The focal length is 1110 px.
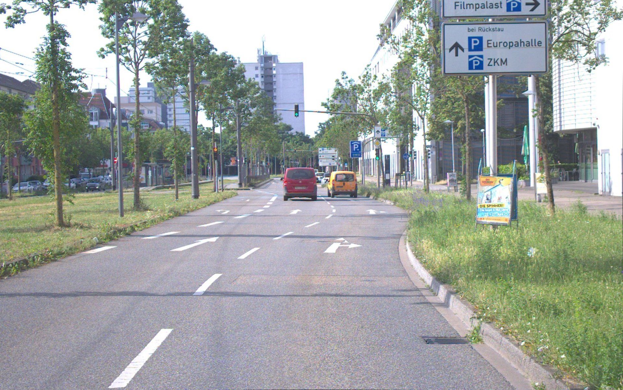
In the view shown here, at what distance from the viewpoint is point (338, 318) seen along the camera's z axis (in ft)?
38.7

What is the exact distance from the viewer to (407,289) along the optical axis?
47.9 ft

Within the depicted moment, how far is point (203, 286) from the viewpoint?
14.8 meters

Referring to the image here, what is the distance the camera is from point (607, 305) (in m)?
10.4

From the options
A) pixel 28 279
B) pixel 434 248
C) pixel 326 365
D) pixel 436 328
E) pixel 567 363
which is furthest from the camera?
pixel 434 248

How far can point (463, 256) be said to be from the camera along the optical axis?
16.7 meters

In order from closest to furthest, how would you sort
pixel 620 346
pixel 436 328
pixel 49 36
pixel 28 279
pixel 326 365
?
pixel 620 346
pixel 326 365
pixel 436 328
pixel 28 279
pixel 49 36

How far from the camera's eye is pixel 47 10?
26885mm

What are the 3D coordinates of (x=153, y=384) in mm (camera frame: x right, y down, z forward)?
(-1120, 1380, 7984)

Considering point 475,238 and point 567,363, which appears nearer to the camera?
point 567,363

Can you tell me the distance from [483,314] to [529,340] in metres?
1.81

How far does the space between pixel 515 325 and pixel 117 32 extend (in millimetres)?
31606

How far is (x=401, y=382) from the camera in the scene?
823cm

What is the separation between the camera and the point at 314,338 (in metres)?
10.4

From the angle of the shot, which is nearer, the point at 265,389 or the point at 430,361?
the point at 265,389

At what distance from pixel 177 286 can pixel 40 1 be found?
13161mm

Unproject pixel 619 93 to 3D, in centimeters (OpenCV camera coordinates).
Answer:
(1453, -454, 5210)

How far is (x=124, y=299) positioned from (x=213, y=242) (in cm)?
1052

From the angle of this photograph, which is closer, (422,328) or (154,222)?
(422,328)

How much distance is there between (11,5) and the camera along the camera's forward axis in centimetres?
2658

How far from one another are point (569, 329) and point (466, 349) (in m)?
1.24

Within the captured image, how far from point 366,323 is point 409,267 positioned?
6.69 meters

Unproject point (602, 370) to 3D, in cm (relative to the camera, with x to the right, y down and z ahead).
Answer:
(187, 114, 711)
